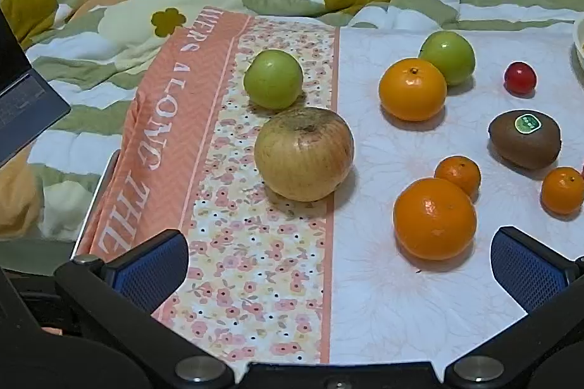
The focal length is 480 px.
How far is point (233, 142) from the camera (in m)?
0.406
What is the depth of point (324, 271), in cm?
32.0
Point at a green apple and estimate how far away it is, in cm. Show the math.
Position in the image: (274, 77)
Edges: (257, 105), (291, 55)
Apparent size = √((291 - 257)² + (105 - 55)²) = 60 px
True size ≈ 5.3 cm
Depth = focal length × true size / apparent size = 480 × 5.3 / 60 = 42.4 cm
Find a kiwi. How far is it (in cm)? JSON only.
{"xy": [524, 137], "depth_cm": 36.2}
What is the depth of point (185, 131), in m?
0.412
